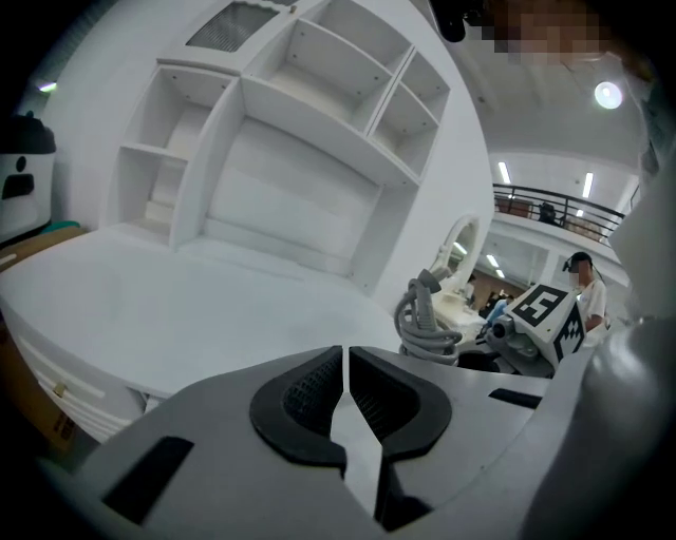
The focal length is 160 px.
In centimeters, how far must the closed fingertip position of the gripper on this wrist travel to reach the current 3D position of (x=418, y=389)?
6.2

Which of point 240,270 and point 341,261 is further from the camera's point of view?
point 341,261

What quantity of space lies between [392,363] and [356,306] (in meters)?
0.44

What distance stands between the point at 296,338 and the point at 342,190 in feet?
2.09

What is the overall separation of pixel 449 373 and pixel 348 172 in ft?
2.52

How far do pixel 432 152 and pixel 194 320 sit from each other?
875mm

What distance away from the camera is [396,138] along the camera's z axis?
2.146 ft

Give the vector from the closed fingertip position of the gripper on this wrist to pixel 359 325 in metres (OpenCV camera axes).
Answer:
(0.042, 0.094, 0.295)

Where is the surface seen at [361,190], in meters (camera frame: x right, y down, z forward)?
(0.101, -0.379, 0.710)

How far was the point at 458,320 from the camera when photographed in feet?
2.84

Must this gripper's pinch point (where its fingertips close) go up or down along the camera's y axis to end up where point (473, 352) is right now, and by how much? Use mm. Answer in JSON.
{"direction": "down", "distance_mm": 48}

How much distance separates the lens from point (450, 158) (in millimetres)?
843

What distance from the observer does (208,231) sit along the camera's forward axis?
488 mm

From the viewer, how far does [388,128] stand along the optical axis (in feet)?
2.02

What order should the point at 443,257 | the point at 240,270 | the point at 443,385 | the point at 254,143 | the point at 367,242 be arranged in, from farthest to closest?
the point at 443,257 > the point at 367,242 > the point at 254,143 > the point at 240,270 > the point at 443,385

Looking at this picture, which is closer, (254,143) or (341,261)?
(254,143)

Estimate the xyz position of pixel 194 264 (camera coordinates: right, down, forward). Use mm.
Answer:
(-365, -14, 319)

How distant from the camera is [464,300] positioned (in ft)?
4.41

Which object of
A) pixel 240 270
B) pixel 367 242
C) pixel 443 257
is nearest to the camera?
pixel 240 270

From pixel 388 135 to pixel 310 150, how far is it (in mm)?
409

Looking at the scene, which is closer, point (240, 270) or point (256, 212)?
point (240, 270)

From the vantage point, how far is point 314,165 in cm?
58.5

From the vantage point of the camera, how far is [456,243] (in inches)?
50.93

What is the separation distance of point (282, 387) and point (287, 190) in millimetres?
667

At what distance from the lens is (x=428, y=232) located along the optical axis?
1.00 meters

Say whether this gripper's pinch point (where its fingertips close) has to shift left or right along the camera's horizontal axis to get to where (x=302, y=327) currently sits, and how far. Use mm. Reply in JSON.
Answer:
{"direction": "left", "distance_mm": 84}

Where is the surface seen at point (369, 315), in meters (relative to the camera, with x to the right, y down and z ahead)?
(0.090, 0.146, 0.486)
